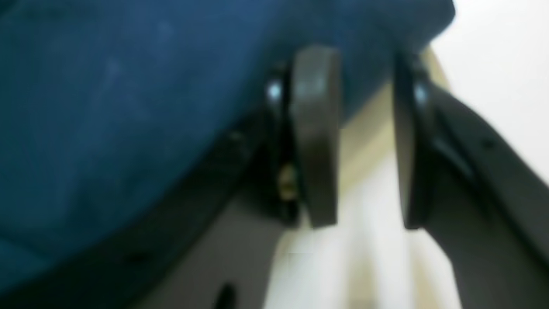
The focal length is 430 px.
Comparing point (447, 177) and point (364, 176), the smaller distance from the camera belongs to point (447, 177).
Point (61, 283) sits 60 millimeters from the camera.
Seen from the camera, point (56, 301) lies at a depth of 57 millimeters.
Judging by eye, point (519, 294) is 59 millimeters from the camera.
The estimated depth of point (376, 139) from the camera is 175 millimeters.
Point (376, 139) lies at a distance from point (56, 301) of about 138 millimeters.
